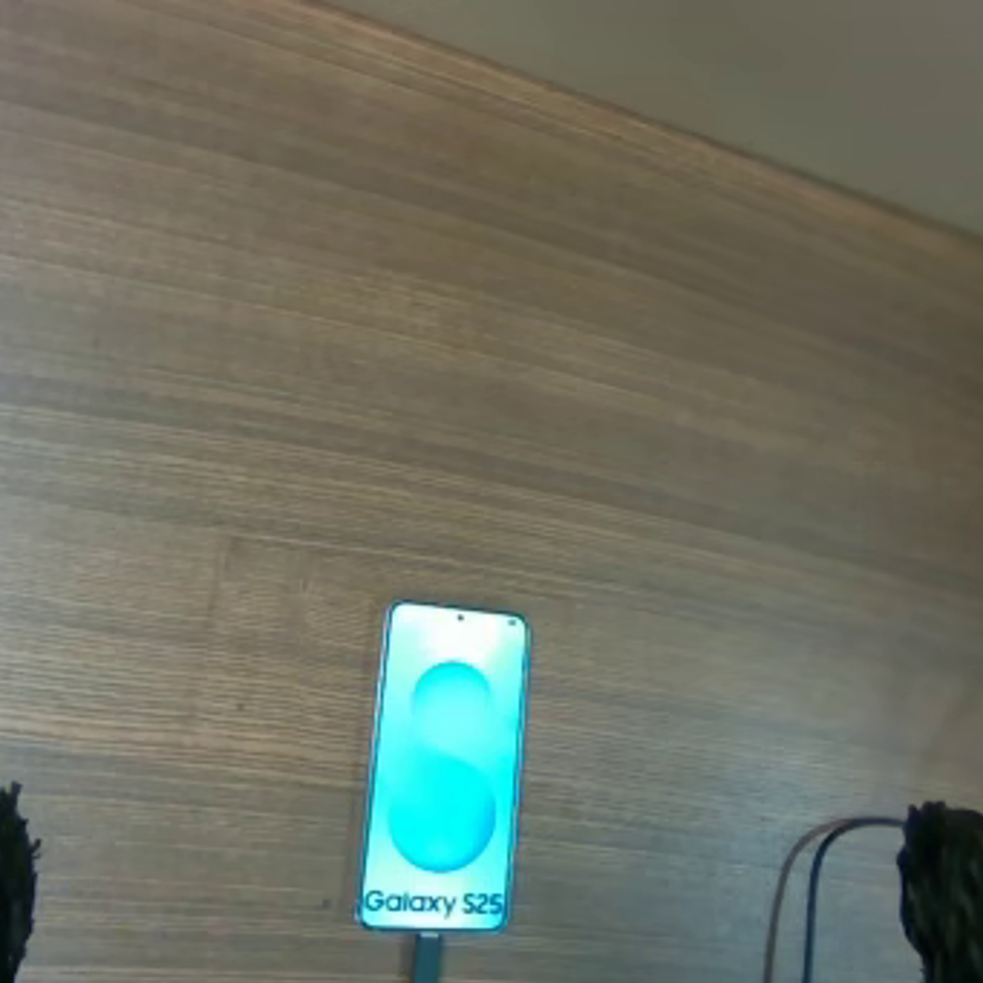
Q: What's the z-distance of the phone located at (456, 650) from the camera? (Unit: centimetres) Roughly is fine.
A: Roughly 44 cm.
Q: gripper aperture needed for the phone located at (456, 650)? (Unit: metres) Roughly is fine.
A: Roughly 0.07 m.
